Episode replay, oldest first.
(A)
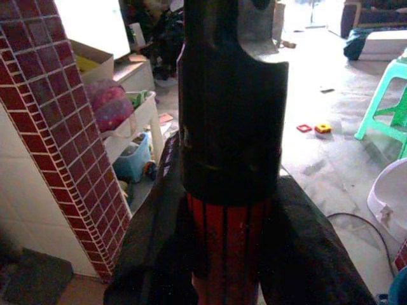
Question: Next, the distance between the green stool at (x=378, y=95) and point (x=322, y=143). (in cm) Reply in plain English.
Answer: That's roughly 31.6 cm.

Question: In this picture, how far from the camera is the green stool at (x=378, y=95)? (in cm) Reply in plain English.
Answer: About 116.0 cm from the camera.

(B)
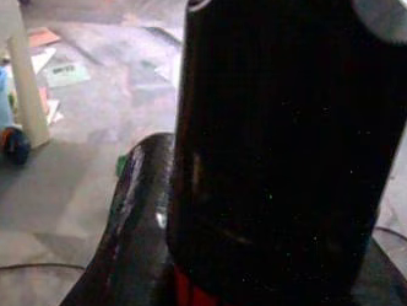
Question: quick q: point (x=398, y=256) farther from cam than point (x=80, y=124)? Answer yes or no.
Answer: No.

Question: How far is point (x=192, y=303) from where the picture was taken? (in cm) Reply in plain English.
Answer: That's 6.0 cm.

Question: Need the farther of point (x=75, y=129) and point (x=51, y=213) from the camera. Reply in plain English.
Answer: Point (x=75, y=129) is more distant.

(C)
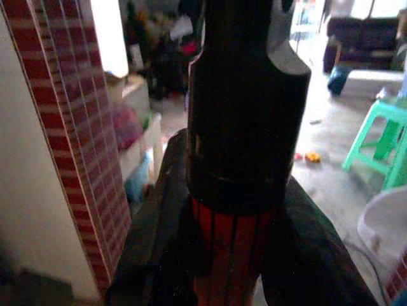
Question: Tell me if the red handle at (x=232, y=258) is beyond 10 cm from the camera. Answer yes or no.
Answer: No.

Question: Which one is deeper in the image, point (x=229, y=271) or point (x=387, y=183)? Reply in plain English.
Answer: Point (x=387, y=183) is more distant.

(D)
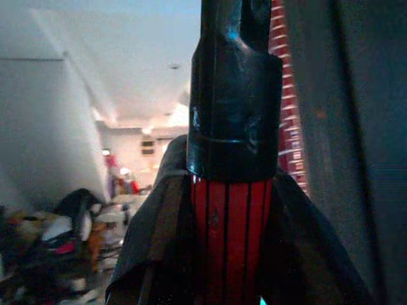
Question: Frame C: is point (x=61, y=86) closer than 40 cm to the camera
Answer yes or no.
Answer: No.

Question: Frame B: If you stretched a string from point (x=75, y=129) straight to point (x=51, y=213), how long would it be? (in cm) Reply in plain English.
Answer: 28.4 cm

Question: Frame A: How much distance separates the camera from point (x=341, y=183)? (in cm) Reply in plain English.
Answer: Roughly 105.2 cm from the viewpoint.

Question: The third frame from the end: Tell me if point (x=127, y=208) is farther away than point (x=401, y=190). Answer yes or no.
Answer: No.

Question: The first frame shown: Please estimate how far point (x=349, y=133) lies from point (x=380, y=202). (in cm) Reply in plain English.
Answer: 55.7 cm or so.

